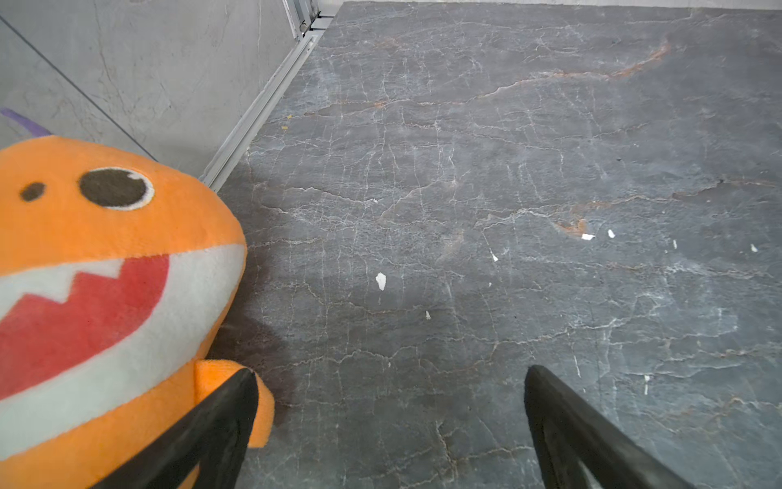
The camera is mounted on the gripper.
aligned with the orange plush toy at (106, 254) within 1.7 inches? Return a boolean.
False
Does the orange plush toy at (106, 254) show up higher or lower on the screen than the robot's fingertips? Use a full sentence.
In the image, the orange plush toy at (106, 254) appears higher than the robot's fingertips.
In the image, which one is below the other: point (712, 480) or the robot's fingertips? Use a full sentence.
Point (712, 480) appears below the robot's fingertips in the image.
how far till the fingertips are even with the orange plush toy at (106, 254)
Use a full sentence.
The orange plush toy at (106, 254) lies ahead of the gripper tips, along the gripper axis, by 1.0 inches.
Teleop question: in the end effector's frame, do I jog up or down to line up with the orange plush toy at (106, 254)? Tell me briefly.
Go up.
